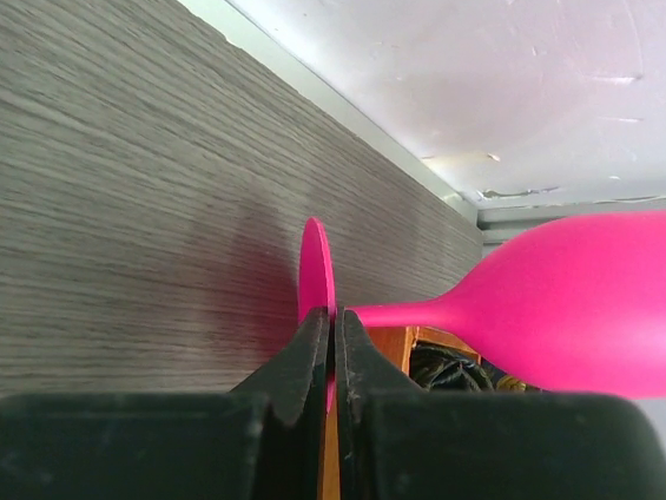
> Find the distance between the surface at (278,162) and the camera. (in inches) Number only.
7.9
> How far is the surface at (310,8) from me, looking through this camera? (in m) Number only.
0.202
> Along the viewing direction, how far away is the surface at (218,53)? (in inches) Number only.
7.0
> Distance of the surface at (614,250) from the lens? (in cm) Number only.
15.8
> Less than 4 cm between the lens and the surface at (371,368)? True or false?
false
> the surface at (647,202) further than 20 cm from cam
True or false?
true
